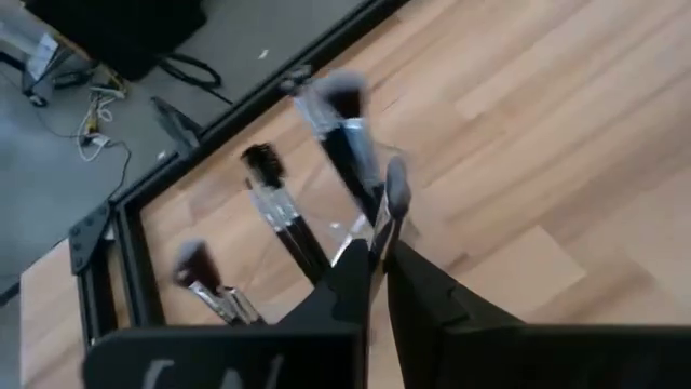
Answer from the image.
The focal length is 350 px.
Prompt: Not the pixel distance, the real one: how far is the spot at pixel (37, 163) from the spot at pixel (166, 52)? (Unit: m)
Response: From the spot at pixel (37, 163) to the spot at pixel (166, 52) it is 1.09 metres.

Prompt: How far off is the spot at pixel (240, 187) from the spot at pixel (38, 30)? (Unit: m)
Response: Straight-line distance, the spot at pixel (38, 30) to the spot at pixel (240, 187): 3.05 metres.

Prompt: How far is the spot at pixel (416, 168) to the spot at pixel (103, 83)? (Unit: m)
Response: The direct distance between the spot at pixel (416, 168) and the spot at pixel (103, 83) works out to 2.51 metres.

